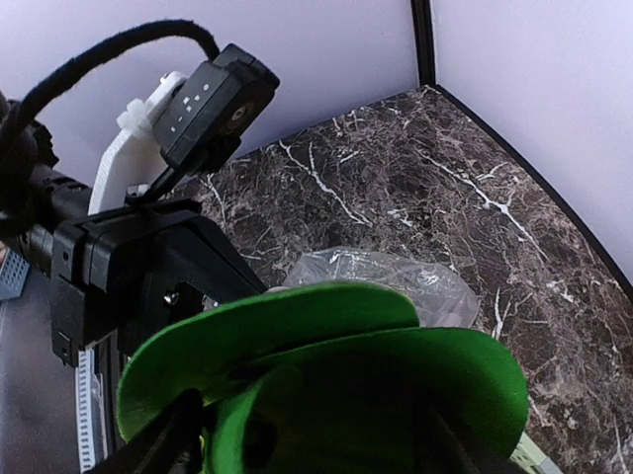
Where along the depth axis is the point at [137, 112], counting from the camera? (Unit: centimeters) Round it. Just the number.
11
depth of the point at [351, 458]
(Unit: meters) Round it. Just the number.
0.11
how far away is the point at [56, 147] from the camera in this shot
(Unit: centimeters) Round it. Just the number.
55
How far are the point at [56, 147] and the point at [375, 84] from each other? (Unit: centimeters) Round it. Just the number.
70
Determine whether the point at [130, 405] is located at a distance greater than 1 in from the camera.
yes
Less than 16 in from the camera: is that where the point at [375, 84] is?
no
